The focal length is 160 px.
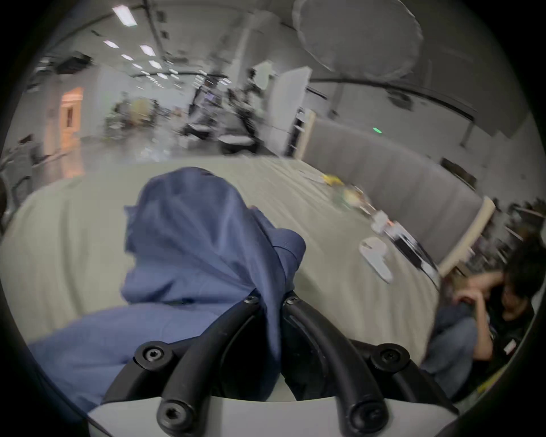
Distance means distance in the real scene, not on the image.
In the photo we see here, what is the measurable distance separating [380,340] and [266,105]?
409.8 centimetres

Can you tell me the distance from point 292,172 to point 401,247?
24.91 inches

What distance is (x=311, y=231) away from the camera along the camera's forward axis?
0.445 metres

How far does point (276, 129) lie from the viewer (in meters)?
2.875

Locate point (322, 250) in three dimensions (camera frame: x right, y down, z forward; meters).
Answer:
(0.121, 0.078, 0.387)

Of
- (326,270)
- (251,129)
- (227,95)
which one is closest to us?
(326,270)

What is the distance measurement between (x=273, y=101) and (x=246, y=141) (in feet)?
4.532

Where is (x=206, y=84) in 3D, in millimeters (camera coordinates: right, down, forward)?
(-1514, -3055, 2639)

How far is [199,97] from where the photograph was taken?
272.4 cm

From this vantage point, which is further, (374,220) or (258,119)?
(258,119)

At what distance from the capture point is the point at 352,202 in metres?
0.636

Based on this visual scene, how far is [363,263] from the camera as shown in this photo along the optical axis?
0.379 metres

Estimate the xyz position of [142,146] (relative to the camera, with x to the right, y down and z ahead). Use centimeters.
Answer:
(-291.7, -163.9, 260.8)

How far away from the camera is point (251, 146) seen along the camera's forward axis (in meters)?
2.463

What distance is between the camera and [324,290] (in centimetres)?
29.0

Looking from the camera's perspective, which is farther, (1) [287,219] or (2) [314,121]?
(2) [314,121]

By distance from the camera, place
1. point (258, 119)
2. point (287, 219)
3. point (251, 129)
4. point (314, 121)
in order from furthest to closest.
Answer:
point (258, 119) → point (251, 129) → point (314, 121) → point (287, 219)

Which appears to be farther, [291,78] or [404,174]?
[291,78]

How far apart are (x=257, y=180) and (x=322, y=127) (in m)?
0.605

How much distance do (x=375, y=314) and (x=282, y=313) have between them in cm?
29.8

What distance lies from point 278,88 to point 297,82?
2.489ft

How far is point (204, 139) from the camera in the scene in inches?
129.17

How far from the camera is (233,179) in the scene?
609mm
